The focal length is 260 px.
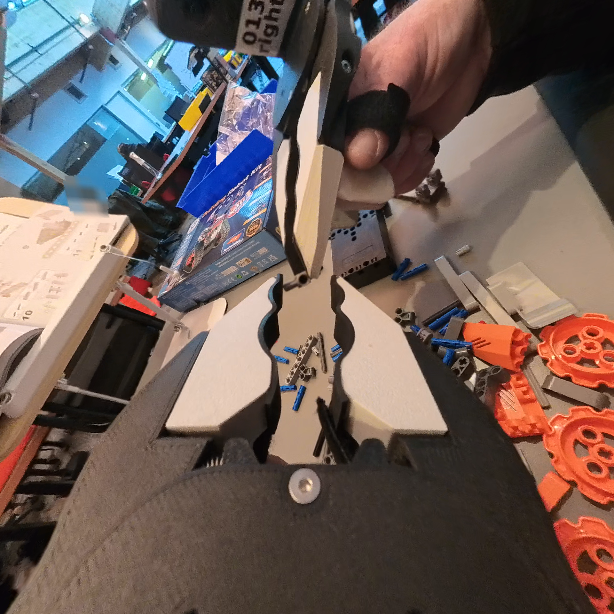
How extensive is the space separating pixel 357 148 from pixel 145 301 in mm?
398

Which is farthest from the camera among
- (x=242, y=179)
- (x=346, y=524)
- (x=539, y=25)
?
(x=242, y=179)

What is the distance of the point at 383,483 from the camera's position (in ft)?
0.16

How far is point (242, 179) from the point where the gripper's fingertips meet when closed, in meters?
0.47

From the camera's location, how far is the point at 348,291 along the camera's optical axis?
0.12 metres

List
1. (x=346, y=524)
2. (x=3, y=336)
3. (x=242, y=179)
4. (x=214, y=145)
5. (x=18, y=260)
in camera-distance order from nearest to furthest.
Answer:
(x=346, y=524) → (x=3, y=336) → (x=18, y=260) → (x=242, y=179) → (x=214, y=145)

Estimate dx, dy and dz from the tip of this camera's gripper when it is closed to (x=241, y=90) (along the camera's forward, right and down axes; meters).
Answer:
(0.409, -0.142, -0.457)

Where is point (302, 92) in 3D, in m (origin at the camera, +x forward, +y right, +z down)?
(0.152, -0.003, -0.126)

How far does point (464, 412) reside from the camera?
6.6 cm

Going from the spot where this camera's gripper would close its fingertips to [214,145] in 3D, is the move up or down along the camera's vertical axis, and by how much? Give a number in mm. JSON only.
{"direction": "up", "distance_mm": 400}

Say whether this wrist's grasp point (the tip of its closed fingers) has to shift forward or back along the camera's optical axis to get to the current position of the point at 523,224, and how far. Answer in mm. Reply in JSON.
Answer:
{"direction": "forward", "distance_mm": 39}

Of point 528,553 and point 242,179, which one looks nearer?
point 528,553

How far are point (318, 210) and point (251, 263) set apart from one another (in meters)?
0.28

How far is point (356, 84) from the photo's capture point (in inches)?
5.57

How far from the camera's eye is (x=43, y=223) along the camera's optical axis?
36.2cm

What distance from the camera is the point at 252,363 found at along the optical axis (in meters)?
0.08

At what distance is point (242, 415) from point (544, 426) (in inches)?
6.04

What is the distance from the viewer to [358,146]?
13.3 centimetres

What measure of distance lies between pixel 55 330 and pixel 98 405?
1080 millimetres

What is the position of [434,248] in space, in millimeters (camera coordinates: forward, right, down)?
(230, 114, -52)

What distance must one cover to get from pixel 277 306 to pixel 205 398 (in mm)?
62

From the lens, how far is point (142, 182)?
2694 mm

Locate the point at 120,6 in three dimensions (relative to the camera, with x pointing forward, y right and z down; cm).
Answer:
(465.2, -337.6, -542.6)

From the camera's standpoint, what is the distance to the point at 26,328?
27.3 cm

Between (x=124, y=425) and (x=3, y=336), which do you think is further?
(x=3, y=336)

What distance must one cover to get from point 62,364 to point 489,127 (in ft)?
1.68

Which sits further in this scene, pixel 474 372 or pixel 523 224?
pixel 523 224
